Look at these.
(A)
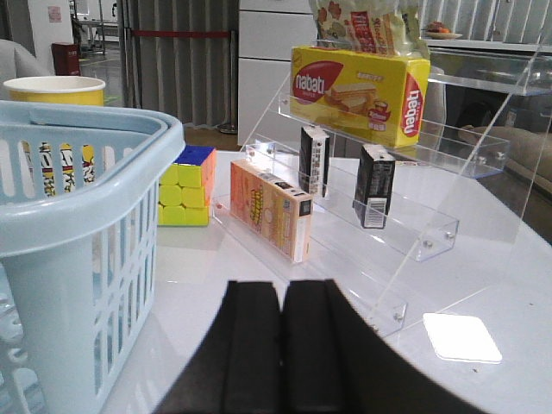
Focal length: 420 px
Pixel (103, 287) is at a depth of 10 in.
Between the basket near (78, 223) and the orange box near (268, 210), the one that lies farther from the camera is the orange box.
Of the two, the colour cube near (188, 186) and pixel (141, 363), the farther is the colour cube near (188, 186).
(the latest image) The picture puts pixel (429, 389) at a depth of 3 in.
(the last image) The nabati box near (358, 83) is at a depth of 19 in.
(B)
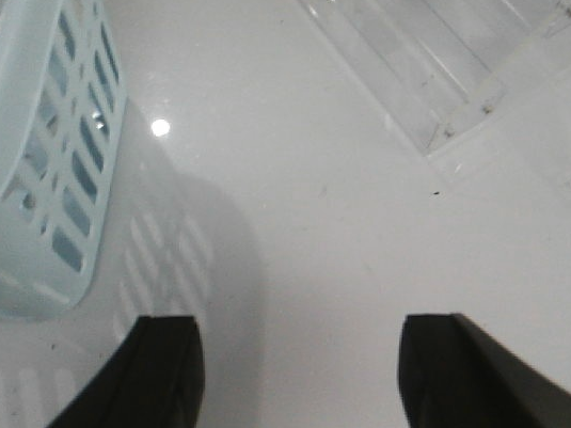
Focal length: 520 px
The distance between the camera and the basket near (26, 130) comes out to 6 in.
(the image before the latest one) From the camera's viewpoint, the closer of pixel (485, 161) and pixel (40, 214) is pixel (40, 214).
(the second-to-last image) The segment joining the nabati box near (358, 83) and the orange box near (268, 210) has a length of 7 in.
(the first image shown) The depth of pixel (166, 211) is 22 in.
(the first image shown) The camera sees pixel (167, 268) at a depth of 19 in.
